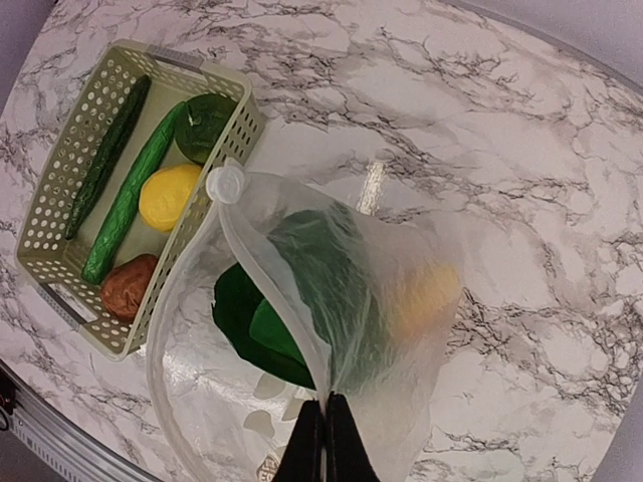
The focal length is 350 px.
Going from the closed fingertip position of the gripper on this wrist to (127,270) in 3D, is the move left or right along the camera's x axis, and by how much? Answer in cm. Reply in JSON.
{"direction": "left", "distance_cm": 19.0}

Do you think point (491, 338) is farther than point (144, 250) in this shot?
No

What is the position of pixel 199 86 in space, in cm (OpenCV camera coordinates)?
(-12.2, -16.3, 33.5)

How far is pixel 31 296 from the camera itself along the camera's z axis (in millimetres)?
396

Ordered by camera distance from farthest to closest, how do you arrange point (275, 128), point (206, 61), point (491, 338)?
point (275, 128) → point (491, 338) → point (206, 61)

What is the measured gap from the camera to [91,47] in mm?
413

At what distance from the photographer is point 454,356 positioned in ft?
1.052

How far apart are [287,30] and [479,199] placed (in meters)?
0.295

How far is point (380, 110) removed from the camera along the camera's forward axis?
34.7cm

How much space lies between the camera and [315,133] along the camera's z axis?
13.96 inches

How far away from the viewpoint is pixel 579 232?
0.310 m

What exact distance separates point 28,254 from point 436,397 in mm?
497

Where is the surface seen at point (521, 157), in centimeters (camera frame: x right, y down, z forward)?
(22.7, -8.8, 32.4)

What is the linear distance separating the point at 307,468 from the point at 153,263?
12.22 inches

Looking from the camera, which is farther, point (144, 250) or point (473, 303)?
point (144, 250)

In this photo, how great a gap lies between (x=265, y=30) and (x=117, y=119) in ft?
0.700

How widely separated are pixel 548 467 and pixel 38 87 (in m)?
0.943

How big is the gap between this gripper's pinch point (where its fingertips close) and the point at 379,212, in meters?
0.267

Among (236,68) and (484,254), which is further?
(236,68)

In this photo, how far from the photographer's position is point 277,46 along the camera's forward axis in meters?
0.368

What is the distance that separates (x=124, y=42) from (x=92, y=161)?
0.150 metres

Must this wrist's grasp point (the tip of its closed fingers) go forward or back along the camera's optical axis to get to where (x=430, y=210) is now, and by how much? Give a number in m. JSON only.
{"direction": "forward", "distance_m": 0.240}

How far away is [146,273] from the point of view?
0.317 meters

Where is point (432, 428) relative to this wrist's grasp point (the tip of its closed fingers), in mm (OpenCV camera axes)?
(126, 151, 224)

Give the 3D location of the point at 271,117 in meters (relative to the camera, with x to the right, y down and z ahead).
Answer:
(-0.045, -0.131, 0.362)

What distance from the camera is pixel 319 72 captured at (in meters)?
0.359

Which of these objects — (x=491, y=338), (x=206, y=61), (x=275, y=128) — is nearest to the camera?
(x=206, y=61)
